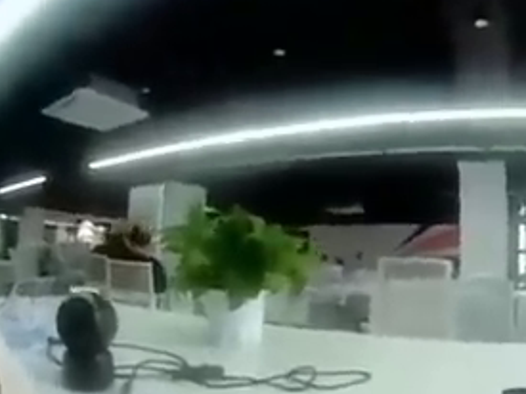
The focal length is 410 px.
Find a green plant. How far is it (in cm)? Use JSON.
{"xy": [234, 251], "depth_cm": 85.8}
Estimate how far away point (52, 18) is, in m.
2.230
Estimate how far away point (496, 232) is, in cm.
469.7
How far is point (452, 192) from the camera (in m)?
4.924
